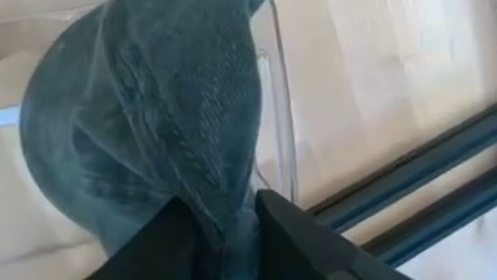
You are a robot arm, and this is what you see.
Operator: Relative to my gripper, is the cloth located at [139, 120] on the left or the right?
Robot: left
